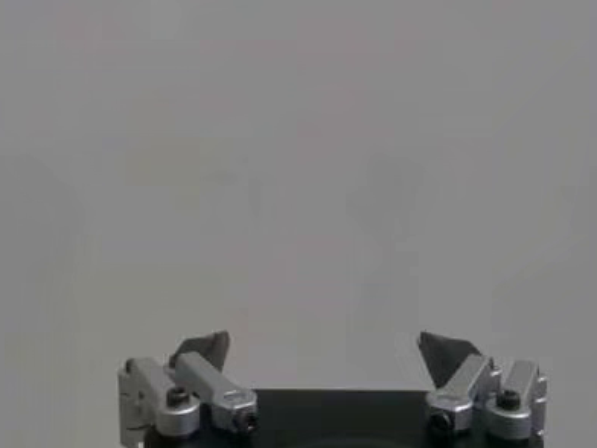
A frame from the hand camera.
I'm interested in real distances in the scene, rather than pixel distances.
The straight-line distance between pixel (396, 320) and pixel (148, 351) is 25cm.
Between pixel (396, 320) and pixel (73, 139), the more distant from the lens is pixel (73, 139).
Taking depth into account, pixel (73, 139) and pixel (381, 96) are 34cm apart.
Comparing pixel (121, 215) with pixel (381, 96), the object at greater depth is pixel (121, 215).
